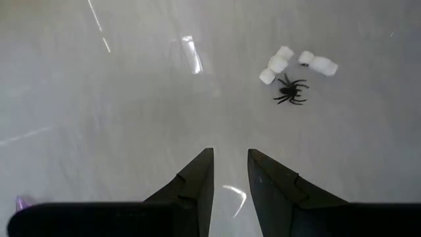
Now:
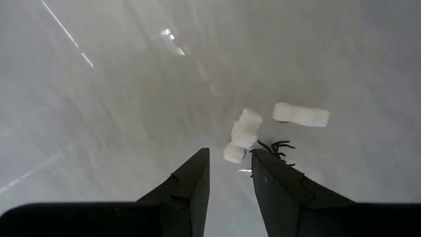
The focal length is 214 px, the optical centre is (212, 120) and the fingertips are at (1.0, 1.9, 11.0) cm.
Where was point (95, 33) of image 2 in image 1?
out of view
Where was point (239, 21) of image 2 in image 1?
out of view
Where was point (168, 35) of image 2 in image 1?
out of view
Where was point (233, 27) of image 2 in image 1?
out of view
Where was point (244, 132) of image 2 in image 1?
[279, 59]
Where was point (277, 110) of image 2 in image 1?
[303, 54]
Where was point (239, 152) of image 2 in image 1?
[271, 74]
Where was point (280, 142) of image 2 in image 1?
[299, 81]
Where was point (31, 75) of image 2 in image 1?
out of view
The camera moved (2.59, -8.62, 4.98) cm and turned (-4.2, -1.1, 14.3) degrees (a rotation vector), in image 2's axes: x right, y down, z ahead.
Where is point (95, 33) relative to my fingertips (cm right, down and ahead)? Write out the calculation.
Same point in image 1: out of view, so can't triangulate
Depth ≈ 11.4 cm
Right of the camera = (x − centre x) × depth ÷ focal length = (95 − 212) × 11.4 ÷ 214 = -6.2 cm
Down from the camera = (y − centre y) × depth ÷ focal length = (33 − 120) × 11.4 ÷ 214 = -4.6 cm
From the fingertips = (right, down, depth) − fingertips = (-6.2, -4.6, 11.4) − (1.0, 1.9, 11.0) = (-7.2, -6.5, 0.4) cm
Between the fingers? no
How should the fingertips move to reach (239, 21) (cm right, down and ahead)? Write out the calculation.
Same point in image 1: out of view, so can't triangulate
Depth ≈ 12.8 cm
Right of the camera = (x − centre x) × depth ÷ focal length = (239 − 212) × 12.8 ÷ 214 = 1.6 cm
Down from the camera = (y − centre y) × depth ÷ focal length = (21 − 120) × 12.8 ÷ 214 = -5.9 cm
From the fingertips = (right, down, depth) − fingertips = (1.6, -5.9, 12.8) − (1.0, 1.9, 11.0) = (0.6, -7.8, 1.8) cm
Between the fingers? no
